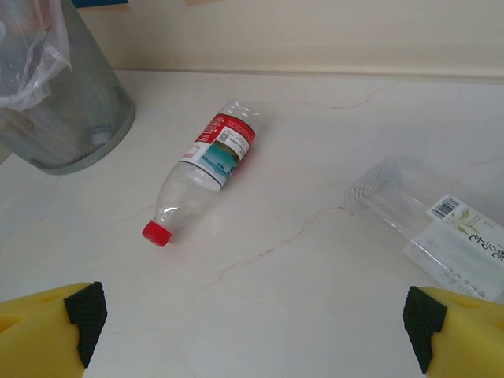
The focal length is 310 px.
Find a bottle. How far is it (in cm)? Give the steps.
Pixel: (203, 169)
Edges: (150, 240), (251, 106)
Span in the image = √((251 - 150)² + (240 - 106)²) = 168 px
Actual span ≈ 22.4 cm
Distance = focal length · actual span / span in the image = 310 · 22.4 / 168 = 41.3 cm
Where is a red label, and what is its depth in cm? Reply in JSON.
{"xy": [221, 121], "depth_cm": 41.5}
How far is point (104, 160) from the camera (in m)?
0.529
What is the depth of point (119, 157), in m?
0.523
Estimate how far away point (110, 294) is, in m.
0.374
